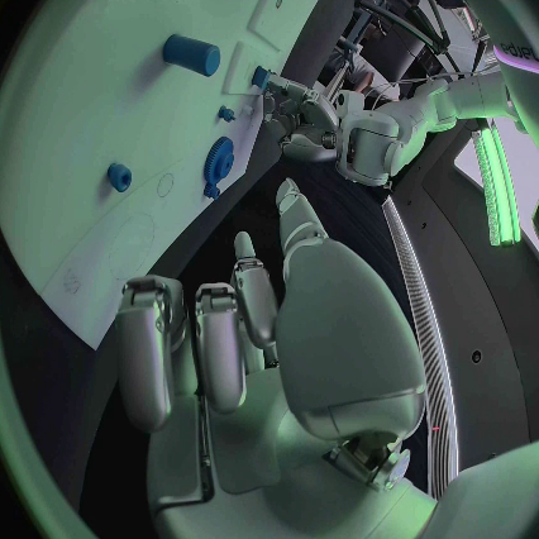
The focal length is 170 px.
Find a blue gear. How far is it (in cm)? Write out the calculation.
Pixel: (220, 158)
Opposite edges: (203, 194), (230, 139)
Apparent size = sqrt((230 - 203)**2 + (194 - 139)**2) = 61 px
Physical size ~ 7.8 cm
Distance from the camera = focal length * physical size / apparent size = 170 * 7.8 / 61 = 21.7 cm
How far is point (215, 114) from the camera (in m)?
0.163
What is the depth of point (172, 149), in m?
0.130
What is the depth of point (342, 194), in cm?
162.8
